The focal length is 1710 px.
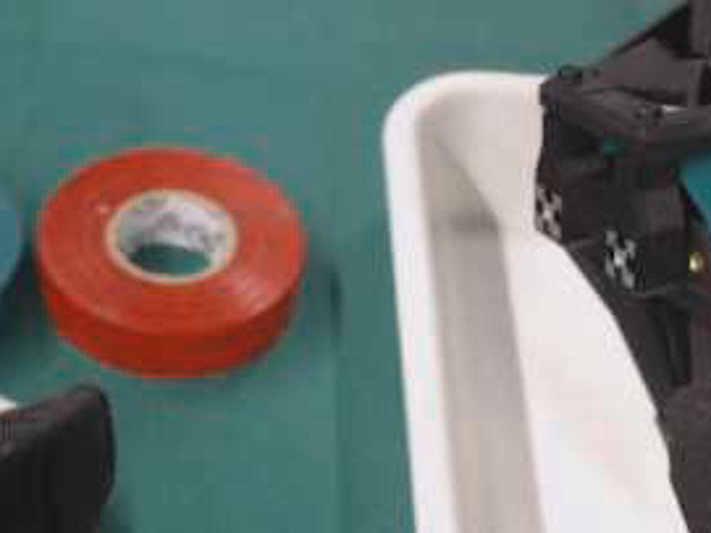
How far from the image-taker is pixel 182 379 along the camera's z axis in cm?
45.6

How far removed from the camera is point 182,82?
53.9 centimetres

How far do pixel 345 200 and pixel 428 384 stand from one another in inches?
4.46

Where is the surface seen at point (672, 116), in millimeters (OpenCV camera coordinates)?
(59, -28, 317)

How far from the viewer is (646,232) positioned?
12.61 inches

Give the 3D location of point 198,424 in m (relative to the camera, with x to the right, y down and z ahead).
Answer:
(-0.041, 0.041, 0.447)

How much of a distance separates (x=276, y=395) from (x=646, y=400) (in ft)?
0.340

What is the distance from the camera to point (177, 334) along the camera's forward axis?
444mm

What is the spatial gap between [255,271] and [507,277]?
80 mm

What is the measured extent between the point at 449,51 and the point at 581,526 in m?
0.193

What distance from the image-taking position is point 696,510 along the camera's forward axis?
0.146 metres

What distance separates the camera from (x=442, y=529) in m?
0.382

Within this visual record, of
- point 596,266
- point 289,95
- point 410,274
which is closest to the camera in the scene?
point 596,266

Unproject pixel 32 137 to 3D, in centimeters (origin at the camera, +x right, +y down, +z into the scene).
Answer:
(-9.5, -3.8, 51.3)

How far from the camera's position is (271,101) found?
540 mm

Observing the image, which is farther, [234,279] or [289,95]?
[289,95]

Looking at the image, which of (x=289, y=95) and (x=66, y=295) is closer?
(x=66, y=295)

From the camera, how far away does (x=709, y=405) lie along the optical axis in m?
0.143

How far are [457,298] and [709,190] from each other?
0.177 meters

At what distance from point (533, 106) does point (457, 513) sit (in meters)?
0.150

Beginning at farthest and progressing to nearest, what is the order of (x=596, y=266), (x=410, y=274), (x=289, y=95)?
1. (x=289, y=95)
2. (x=410, y=274)
3. (x=596, y=266)

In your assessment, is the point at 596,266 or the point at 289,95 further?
the point at 289,95

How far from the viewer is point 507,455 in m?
0.451
